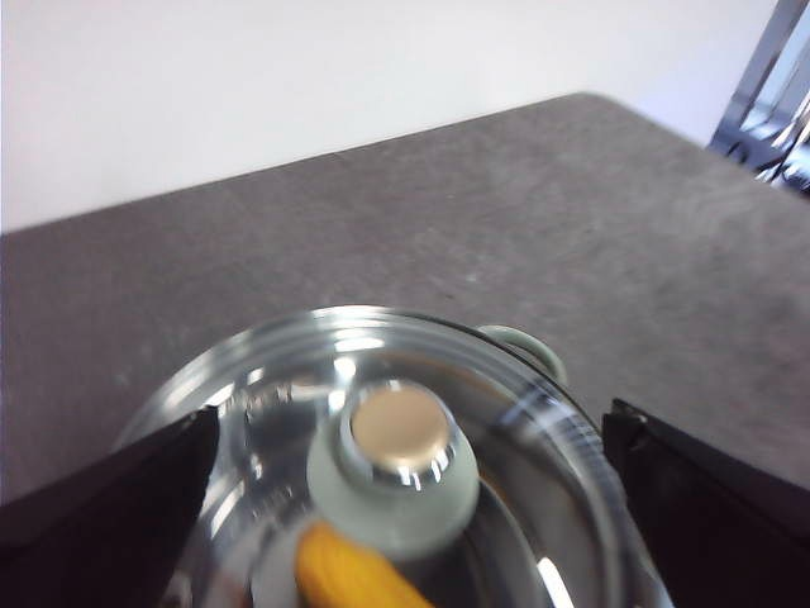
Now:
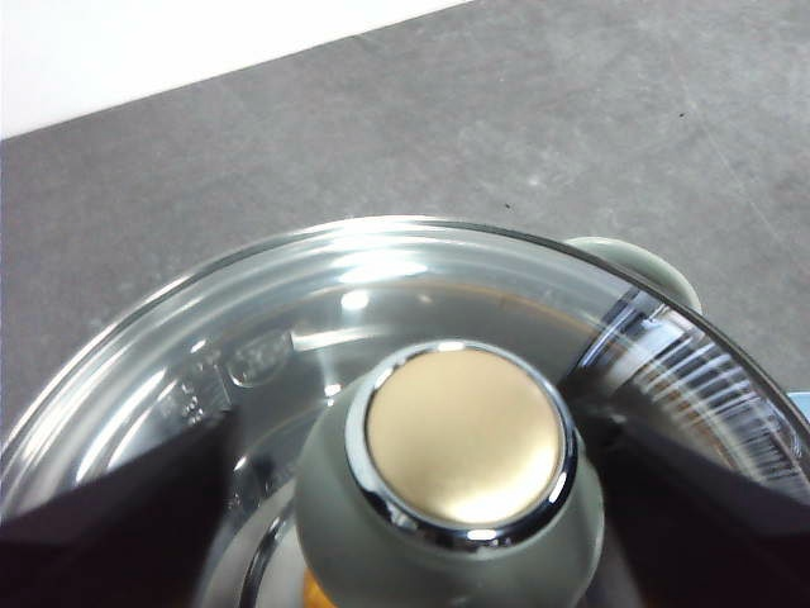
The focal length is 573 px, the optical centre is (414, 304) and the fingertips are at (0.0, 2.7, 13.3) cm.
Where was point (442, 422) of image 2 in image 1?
[391, 423]
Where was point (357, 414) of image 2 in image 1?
[346, 419]
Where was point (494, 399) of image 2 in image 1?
[417, 413]
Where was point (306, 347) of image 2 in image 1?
[303, 393]
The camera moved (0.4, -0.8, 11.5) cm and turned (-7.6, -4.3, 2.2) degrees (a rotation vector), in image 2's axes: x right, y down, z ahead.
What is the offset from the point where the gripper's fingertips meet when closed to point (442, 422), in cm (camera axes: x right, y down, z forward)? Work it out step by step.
Match in image 1: (391, 423)
Lens distortion: small
With the camera's turn undone = (391, 423) rotated by (7.6, 4.3, -2.2) degrees = (437, 345)
Shift in y = 345 − 422 = -77 px
Pixels from centre = 345 − 304 = 41 px
Depth = (focal length × move down − pixels from centre × move ahead) / shift = (573 × (-0.8) − 41 × 11.5) / (-77) = (-458.4 − 471.5) / (-77) = -929.9 / (-77) = 12.1 cm
Right of the camera = (x − centre x) × depth / focal length = (442 − 414) × 12.1 / 573 = 0.6 cm
Down from the camera = (y − centre y) × depth / focal length = (422 − 304) × 12.1 / 573 = 2.5 cm
From the fingertips = (right, down, depth) − fingertips = (0.6, 2.5, 12.1) − (0.0, 2.7, 13.3) = (0.6, -0.2, -1.2) cm
Between the fingers? yes
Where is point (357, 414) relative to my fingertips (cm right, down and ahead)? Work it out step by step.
Match in image 1: (346, 419)
Lens distortion: small
With the camera's turn undone = (346, 419) rotated by (7.6, 4.3, -2.2) degrees = (393, 343)
Shift in y = 343 − 414 = -71 px
Pixels from centre = 343 − 304 = 39 px
Depth = (focal length × move down − pixels from centre × move ahead) / shift = (573 × (-0.8) − 39 × 11.5) / (-71) = (-458.4 − 448.5) / (-71) = -906.9 / (-71) = 12.8 cm
Right of the camera = (x − centre x) × depth / focal length = (357 − 414) × 12.8 / 573 = -1.3 cm
Down from the camera = (y − centre y) × depth / focal length = (414 − 304) × 12.8 / 573 = 2.5 cm
From the fingertips = (right, down, depth) − fingertips = (-1.3, 2.5, 12.8) − (0.0, 2.7, 13.3) = (-1.3, -0.2, -0.5) cm
Between the fingers? yes
